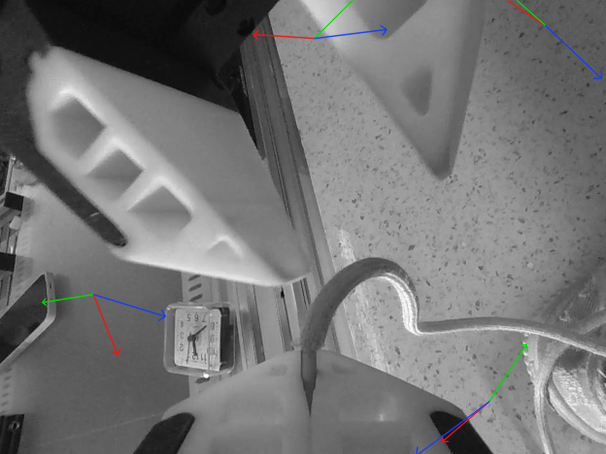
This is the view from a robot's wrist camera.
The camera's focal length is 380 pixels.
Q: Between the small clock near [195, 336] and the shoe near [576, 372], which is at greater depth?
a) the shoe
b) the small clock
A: b)
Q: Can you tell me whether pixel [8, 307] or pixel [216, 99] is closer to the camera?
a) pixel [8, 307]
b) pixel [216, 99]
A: b)
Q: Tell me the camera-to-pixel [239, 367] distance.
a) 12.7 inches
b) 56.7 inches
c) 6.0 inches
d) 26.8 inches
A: a)
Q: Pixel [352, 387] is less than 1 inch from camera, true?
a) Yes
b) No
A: b)
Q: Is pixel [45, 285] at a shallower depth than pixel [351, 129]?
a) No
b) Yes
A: a)
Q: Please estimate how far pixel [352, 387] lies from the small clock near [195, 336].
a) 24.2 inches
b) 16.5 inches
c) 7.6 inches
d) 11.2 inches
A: d)
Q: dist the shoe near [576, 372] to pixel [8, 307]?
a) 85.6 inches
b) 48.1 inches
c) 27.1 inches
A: c)
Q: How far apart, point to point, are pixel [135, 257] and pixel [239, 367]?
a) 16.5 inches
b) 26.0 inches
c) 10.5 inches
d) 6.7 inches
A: c)
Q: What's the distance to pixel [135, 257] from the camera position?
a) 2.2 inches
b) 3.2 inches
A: b)
